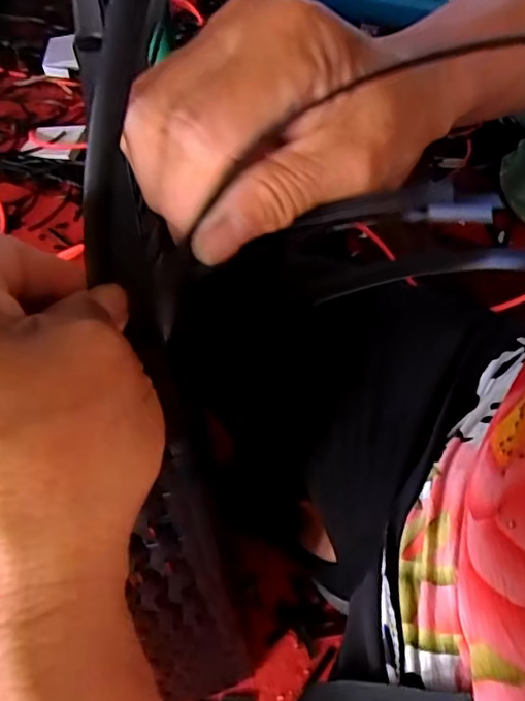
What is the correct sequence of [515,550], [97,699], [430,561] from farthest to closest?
1. [430,561]
2. [515,550]
3. [97,699]

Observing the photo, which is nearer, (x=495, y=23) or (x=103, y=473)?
(x=103, y=473)

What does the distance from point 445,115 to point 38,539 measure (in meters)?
0.190

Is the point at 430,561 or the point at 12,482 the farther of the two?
the point at 430,561

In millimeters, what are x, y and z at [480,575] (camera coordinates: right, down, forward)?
(79, 80, 216)

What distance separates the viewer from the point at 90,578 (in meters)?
0.120

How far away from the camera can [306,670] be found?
0.687 meters

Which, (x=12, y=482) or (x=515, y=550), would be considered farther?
(x=515, y=550)

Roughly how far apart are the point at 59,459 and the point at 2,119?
61.89 inches

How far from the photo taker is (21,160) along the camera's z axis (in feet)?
4.249

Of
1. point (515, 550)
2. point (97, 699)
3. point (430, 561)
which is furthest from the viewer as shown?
point (430, 561)

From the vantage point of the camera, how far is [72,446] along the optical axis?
122 mm

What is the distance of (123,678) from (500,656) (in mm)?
140

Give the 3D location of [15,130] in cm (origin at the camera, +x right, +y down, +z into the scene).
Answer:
(-56.9, -51.3, 139.0)

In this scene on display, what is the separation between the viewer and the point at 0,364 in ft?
0.402

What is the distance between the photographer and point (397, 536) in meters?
0.313

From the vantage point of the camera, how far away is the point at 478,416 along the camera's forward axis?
343mm

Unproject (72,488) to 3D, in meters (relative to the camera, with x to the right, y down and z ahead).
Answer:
(-0.037, 0.027, 0.120)

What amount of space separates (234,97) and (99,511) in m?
0.103

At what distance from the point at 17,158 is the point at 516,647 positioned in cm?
136.4

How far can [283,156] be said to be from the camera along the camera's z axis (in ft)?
0.548

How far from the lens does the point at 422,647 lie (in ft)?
0.882
